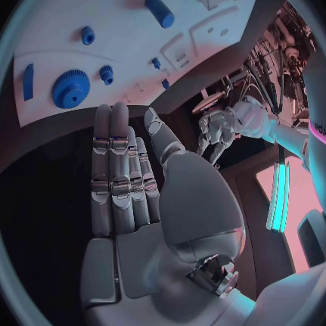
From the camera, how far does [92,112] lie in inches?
7.79

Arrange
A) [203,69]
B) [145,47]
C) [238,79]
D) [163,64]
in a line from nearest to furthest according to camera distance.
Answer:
[145,47]
[163,64]
[203,69]
[238,79]

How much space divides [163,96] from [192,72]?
0.465 ft

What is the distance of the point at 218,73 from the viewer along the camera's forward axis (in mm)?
417

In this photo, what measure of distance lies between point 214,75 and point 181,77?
0.283m

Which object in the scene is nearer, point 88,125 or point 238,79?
point 88,125

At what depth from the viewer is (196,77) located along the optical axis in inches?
14.30

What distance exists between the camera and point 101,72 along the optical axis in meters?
0.117

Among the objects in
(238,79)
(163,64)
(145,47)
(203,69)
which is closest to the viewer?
(145,47)

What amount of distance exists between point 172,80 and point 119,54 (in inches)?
8.81

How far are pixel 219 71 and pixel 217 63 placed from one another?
123 millimetres

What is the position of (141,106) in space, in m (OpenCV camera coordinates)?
(-0.079, -0.166, 0.351)

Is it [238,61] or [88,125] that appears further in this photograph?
[238,61]

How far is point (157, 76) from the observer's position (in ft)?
0.743

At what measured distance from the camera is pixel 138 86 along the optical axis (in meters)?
0.228

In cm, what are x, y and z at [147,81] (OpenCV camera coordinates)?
(-4.1, -16.5, 22.7)

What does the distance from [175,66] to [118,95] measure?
151mm

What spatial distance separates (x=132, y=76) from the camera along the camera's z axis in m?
0.177

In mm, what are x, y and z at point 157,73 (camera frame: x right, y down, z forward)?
(-15, -178, 219)

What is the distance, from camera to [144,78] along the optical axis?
0.210 metres

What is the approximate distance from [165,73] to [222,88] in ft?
5.107

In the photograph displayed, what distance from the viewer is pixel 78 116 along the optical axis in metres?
0.171
